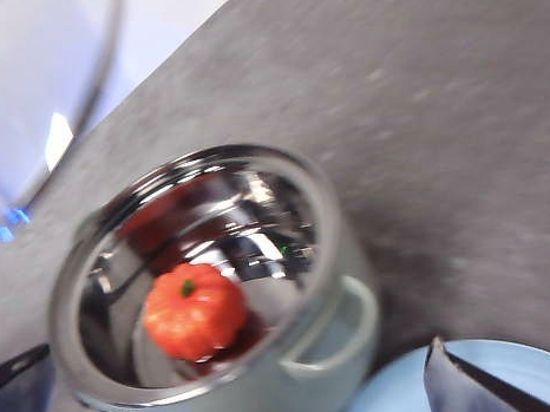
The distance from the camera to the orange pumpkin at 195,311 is forty centimetres.
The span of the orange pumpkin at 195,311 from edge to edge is eight centimetres.
